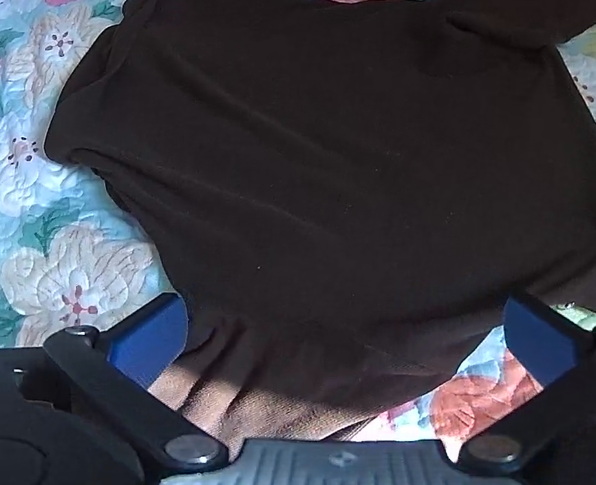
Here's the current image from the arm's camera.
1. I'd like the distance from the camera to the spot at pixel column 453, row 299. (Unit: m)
0.340 m.
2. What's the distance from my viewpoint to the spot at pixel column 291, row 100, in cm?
45.6 cm.
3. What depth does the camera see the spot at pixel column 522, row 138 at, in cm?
40.8 cm.
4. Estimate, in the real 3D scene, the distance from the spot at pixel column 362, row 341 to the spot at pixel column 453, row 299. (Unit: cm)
6.9 cm.
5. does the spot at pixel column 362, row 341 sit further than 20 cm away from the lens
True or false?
True.
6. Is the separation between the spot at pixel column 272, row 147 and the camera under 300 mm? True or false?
False.
